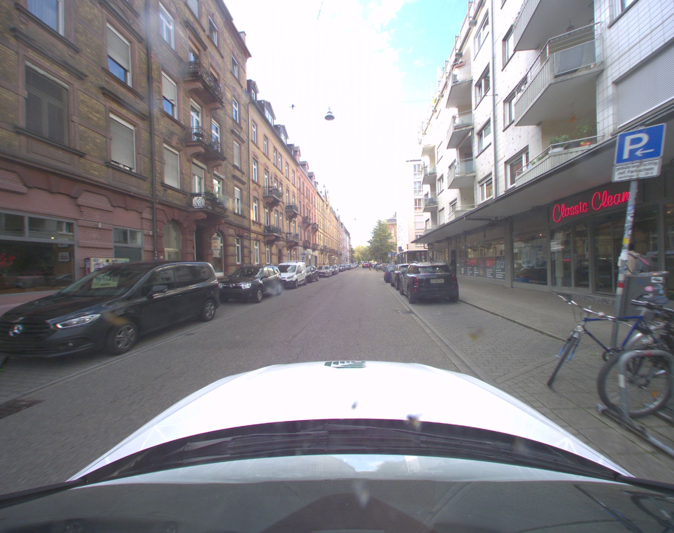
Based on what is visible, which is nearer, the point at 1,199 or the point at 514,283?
the point at 1,199

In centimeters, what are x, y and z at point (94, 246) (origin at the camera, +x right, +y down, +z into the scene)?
(-870, -65, 885)

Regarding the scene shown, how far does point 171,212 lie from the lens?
40.2 feet

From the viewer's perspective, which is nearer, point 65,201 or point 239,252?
point 65,201

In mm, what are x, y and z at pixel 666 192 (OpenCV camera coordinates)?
(7383, -1630, 5729)

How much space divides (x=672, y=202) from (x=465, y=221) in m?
8.37

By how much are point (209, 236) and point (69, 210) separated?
6935 mm

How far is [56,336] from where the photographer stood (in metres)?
4.17

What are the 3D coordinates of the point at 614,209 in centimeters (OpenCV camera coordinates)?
(750, -149, 693)

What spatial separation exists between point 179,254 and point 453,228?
1631 centimetres

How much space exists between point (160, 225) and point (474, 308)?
13.5 m

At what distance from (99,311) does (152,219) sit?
27.4 ft

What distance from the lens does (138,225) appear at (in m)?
10.7

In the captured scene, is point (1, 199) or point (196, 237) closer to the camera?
point (1, 199)

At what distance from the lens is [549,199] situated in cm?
903

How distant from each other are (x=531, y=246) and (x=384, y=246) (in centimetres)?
5462

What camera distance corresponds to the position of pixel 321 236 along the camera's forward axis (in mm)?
52977

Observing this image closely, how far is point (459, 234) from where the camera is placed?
61.6 feet

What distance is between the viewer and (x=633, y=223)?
7106 millimetres

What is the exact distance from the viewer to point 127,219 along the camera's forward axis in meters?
10.2

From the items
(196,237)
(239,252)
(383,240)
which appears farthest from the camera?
(383,240)

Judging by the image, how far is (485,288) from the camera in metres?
12.3

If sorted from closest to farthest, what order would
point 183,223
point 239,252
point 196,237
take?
1. point 183,223
2. point 196,237
3. point 239,252
